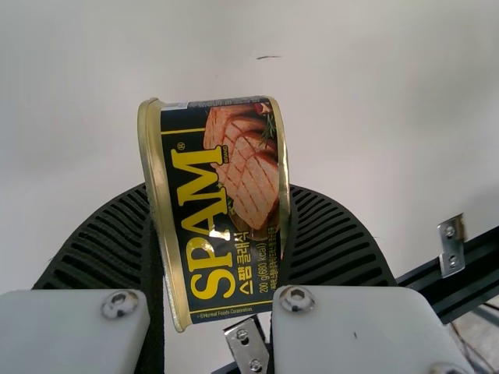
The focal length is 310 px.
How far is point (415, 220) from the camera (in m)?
0.354
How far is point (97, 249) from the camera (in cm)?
8.9
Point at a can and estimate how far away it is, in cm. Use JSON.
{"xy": [214, 156], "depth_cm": 10.2}
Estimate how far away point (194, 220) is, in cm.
10.5
